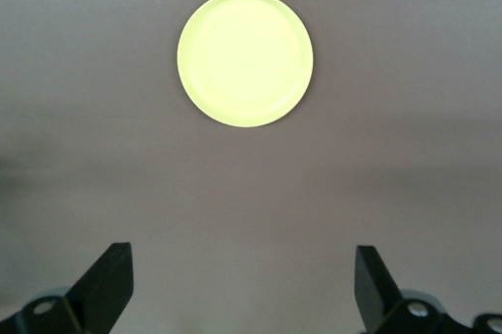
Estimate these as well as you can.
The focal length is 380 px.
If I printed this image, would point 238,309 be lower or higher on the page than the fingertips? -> Lower.
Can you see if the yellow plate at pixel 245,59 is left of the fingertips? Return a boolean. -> True
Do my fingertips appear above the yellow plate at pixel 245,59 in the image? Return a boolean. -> False.
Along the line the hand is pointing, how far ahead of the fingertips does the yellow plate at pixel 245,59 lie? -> 37.3 centimetres.
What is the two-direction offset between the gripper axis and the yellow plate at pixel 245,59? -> Left: 2.4 centimetres, up: 9.7 centimetres.
